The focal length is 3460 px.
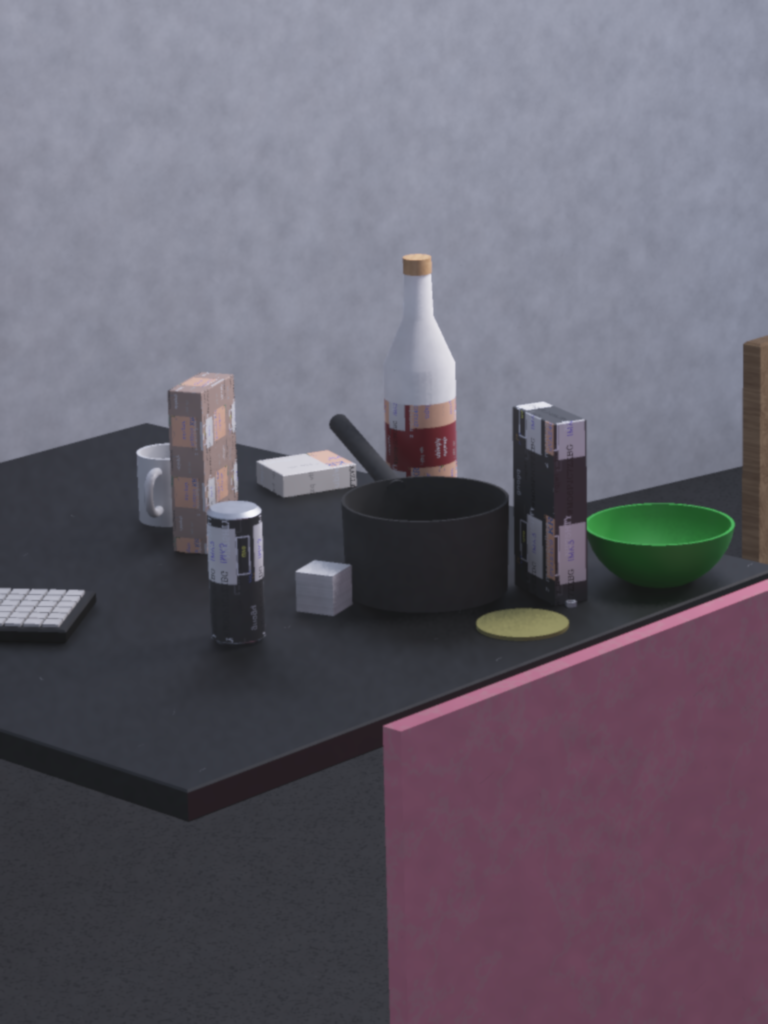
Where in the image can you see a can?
(236, 573)

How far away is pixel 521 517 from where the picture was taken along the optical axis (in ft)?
11.450

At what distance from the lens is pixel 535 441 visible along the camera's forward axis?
3.439 m

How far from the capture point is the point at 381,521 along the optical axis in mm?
3428

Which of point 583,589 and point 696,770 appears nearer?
point 696,770

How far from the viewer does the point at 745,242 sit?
283.72 inches

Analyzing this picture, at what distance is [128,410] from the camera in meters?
6.373

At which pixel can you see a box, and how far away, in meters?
[306, 473], 3.864 meters

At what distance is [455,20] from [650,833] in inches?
149.73

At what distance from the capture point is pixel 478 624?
3.390 meters

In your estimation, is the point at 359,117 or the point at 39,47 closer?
the point at 39,47

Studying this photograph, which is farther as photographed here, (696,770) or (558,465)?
(558,465)

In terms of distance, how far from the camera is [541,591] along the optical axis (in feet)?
11.399

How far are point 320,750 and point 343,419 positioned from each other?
0.681 metres

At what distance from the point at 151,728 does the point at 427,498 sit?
0.557m

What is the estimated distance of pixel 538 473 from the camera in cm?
344.4

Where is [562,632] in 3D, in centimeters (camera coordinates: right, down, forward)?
(17.4, 11.7, 337.0)

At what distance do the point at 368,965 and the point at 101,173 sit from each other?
191.9 centimetres

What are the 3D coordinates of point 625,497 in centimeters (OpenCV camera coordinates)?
(49.8, -3.0, 712.4)
